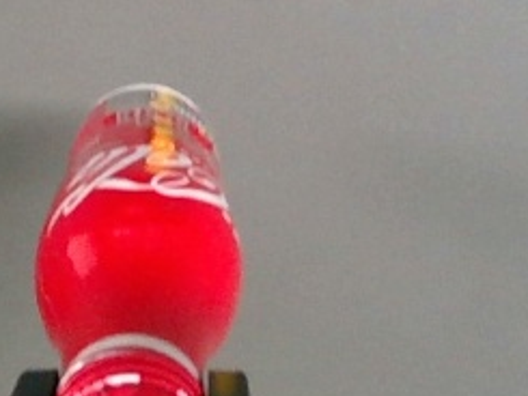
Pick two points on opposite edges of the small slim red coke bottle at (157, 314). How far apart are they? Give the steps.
Real size: about 4.4 cm
Edge pixels: (42, 314), (235, 314)
Apparent size = 235 - 42 = 193 px
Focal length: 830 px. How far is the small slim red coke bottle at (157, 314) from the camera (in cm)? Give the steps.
Distance = focal length * real size / apparent size = 830 * 4.4 / 193 = 18.9 cm
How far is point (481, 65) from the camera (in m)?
0.52
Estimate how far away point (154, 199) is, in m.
0.19
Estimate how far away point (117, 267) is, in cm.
17.5
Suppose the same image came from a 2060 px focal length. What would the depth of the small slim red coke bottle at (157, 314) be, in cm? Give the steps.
Distance = focal length * real size / apparent size = 2060 * 4.4 / 193 = 47.0 cm
